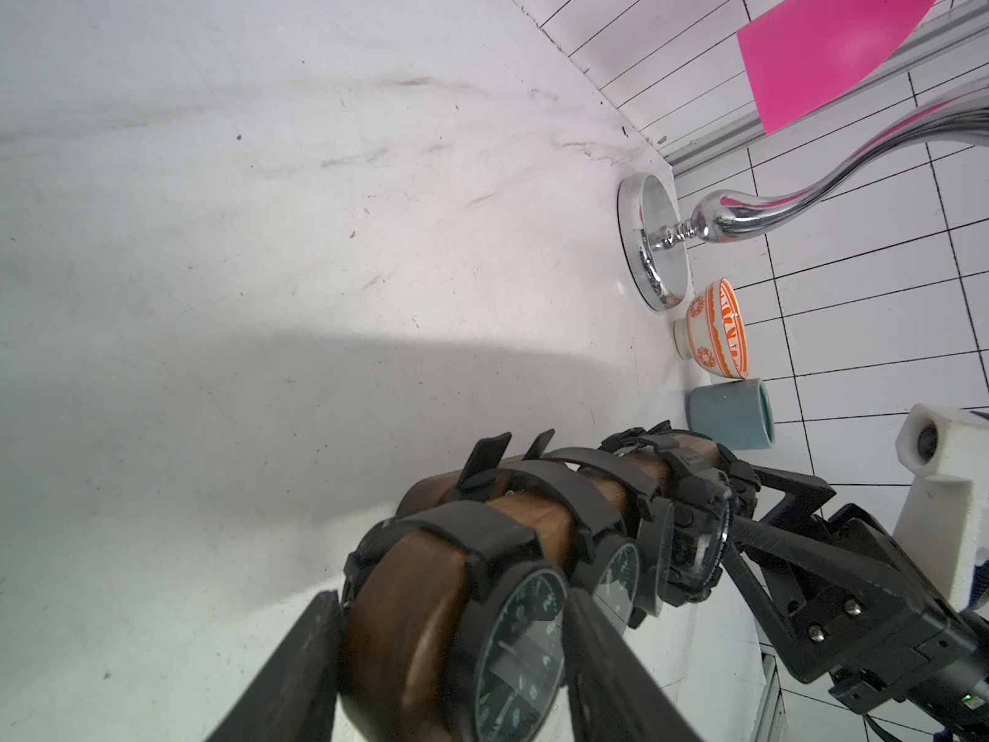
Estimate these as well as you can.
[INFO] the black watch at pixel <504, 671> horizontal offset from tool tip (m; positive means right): 0.012
